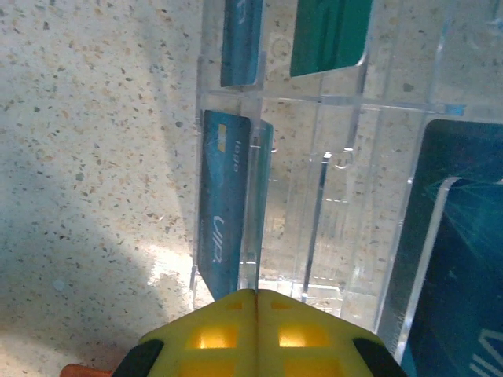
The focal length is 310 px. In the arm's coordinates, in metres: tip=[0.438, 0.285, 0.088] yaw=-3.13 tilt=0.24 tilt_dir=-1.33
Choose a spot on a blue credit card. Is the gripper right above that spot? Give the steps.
Blue credit card: pixel (234, 51)
Going straight down, the gripper lands at: (264, 226)
Error right in the picture ≈ -0.010 m
Error up in the picture ≈ 0.081 m
Picture right, in the arm's axes = (cos(yaw), sin(yaw)) = (cos(-3.13), sin(-3.13)) = (-1.000, -0.012)
Picture up, in the arm's axes = (-sin(yaw), cos(yaw)) = (0.012, -1.000)
Move = error right × picture right + error up × picture up = -0.010 × (-1.000, -0.012) + 0.081 × (0.012, -1.000) = (0.011, -0.081) m
Goal = tip + move = (0.438, 0.285) + (0.011, -0.081) = (0.449, 0.204) m
Distance to move = √(0.011² + (-0.081)²) = 0.082 m
Lined up (within 0.02 m)? 0.082 ≥ 0.02, so no
